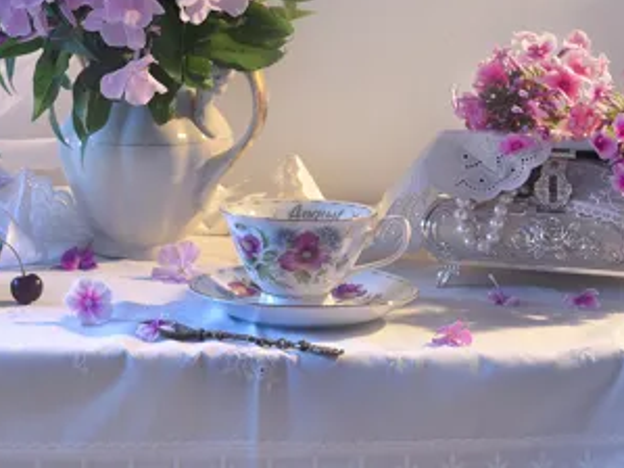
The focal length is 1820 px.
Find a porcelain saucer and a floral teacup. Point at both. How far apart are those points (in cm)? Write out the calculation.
Porcelain saucer: at (299, 312), depth ≈ 115.6 cm
Floral teacup: at (305, 243), depth ≈ 117.0 cm
Gap across the image ≈ 4.3 cm
Depth gap = 117.0 - 115.6 = 1.4 cm
Total distance = √(gap across the image² + depth gap²) = √(4.3² + 1.4²) = 4.5 cm
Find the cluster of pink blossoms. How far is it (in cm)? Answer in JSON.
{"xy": [597, 113], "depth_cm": 129.3}
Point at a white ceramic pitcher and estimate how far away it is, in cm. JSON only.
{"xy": [155, 170], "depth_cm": 133.1}
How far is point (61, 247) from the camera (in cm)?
138.0
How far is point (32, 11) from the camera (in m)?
1.200
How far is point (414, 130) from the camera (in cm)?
156.2
